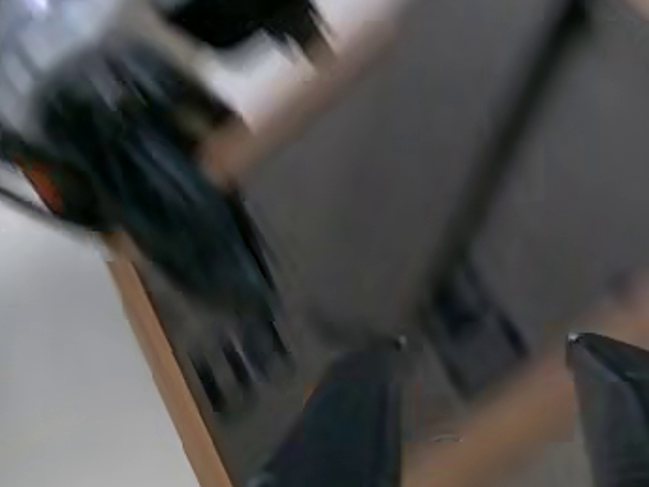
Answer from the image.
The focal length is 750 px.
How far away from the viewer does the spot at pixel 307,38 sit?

273 millimetres

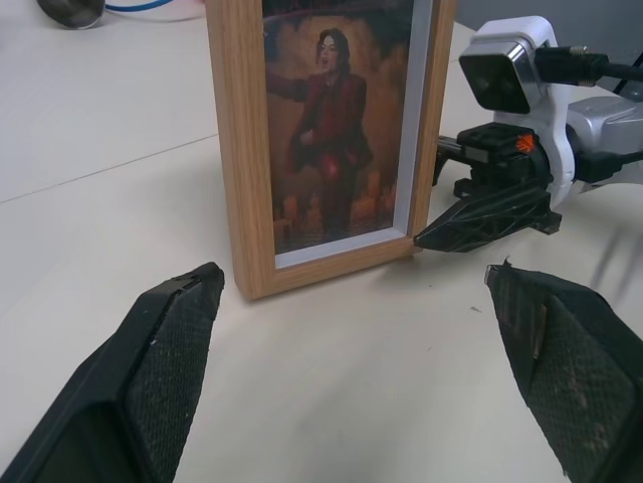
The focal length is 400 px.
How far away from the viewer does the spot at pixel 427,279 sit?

246 millimetres

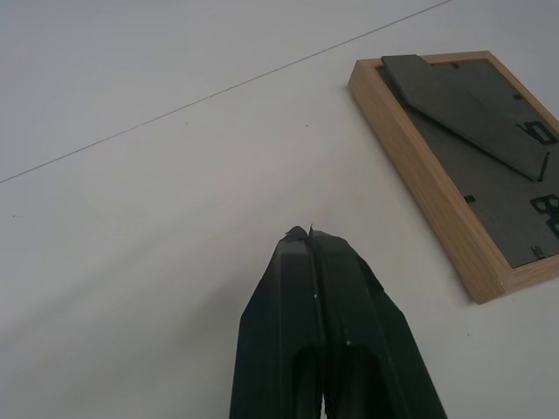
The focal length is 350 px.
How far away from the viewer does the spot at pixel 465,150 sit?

187 millimetres

